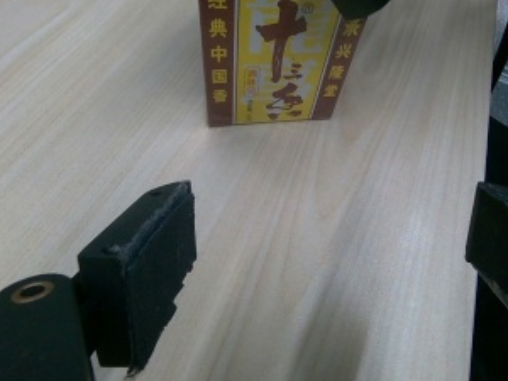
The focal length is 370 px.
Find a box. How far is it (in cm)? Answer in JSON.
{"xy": [280, 39], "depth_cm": 13.7}
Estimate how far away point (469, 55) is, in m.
0.226
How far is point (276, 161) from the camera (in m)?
0.163
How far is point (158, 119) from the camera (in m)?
0.164
